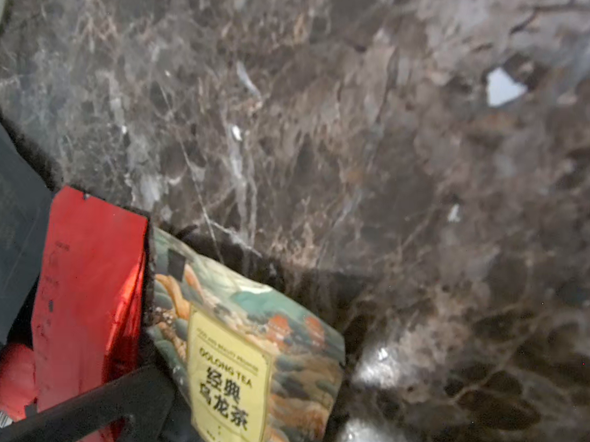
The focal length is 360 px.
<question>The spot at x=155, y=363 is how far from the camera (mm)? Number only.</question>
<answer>127</answer>
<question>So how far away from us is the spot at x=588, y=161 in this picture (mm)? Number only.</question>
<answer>63</answer>
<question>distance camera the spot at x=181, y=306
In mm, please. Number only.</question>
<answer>115</answer>
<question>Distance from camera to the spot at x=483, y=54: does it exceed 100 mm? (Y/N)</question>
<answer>N</answer>
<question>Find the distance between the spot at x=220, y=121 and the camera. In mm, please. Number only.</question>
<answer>109</answer>
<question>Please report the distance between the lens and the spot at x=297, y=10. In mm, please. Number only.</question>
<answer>91</answer>
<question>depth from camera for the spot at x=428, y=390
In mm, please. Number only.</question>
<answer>84</answer>
